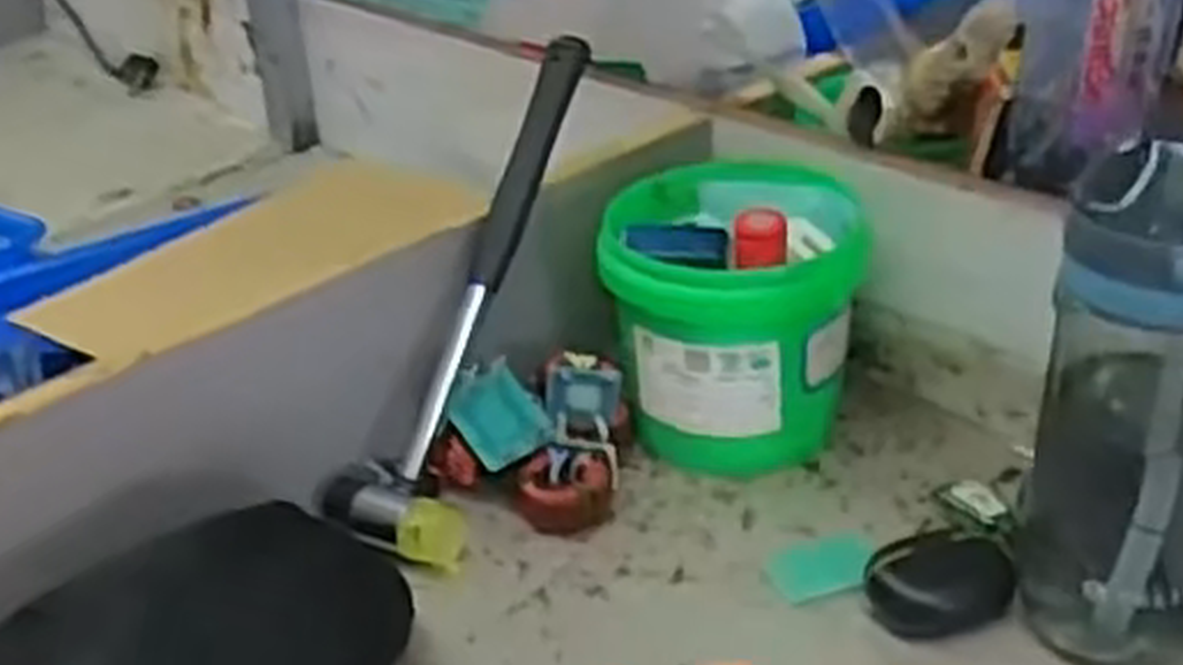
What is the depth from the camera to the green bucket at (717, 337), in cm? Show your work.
Edges: (733, 160), (733, 475)
Physical size across the line of sight ≈ 16.0 cm
Size in pixels = 475 - 160 = 315 px
Focal length ≈ 1430 px
Depth = focal length * physical size / size in pixels = 1430 * 16.0 / 315 = 72.6 cm
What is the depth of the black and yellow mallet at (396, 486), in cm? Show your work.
Edges: (568, 34), (395, 555)
Physical size across the line of sight ≈ 27.5 cm
Size in pixels = sqrt((568 - 395)^2 + (555 - 34)^2) = 549 px
Depth = focal length * physical size / size in pixels = 1430 * 27.5 / 549 = 71.6 cm
